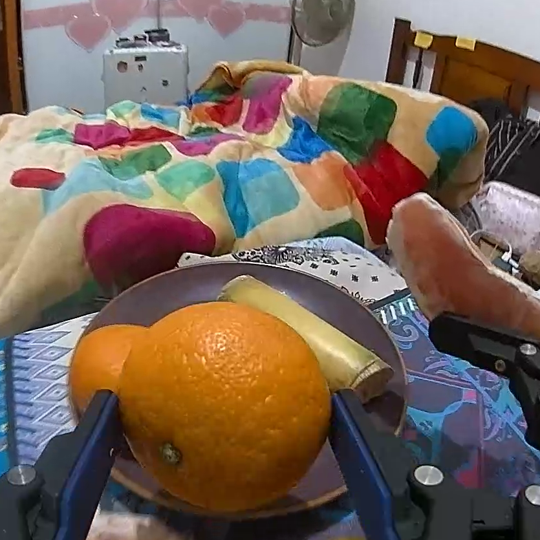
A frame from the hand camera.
Does the big orange at (223, 392) have a width above 100 mm?
[1] No
[2] Yes
=> 1
As seen in the frame, should the big orange at (223, 392) be carried up or down to reach the dark round plate at (158, 296)?
[1] up
[2] down
=> 1
With respect to the big orange at (223, 392), where is the dark round plate at (158, 296) in depth from the camera: closer or farther?
[1] closer
[2] farther
=> 2
